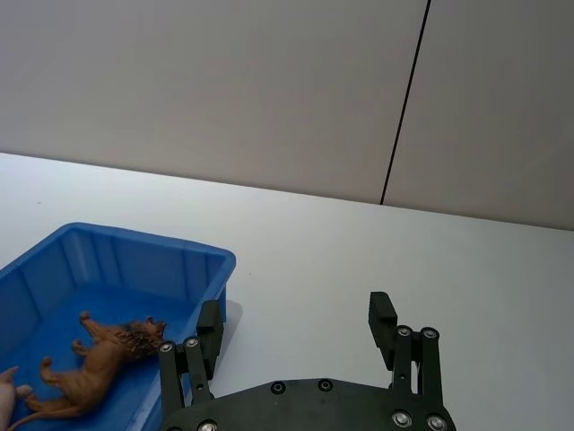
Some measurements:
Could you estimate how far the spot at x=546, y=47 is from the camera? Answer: About 443 millimeters.
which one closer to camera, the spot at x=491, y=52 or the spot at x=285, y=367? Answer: The spot at x=285, y=367, by the look of it.
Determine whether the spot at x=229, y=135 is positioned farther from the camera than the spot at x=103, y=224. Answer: Yes
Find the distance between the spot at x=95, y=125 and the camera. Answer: Around 597 millimeters.
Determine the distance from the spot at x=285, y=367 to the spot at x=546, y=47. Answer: Looks like 497 millimeters.
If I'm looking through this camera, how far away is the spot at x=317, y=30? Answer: The camera is 478 millimeters from the spot at x=317, y=30.
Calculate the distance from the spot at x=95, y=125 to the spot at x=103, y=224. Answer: I get 215 millimeters.
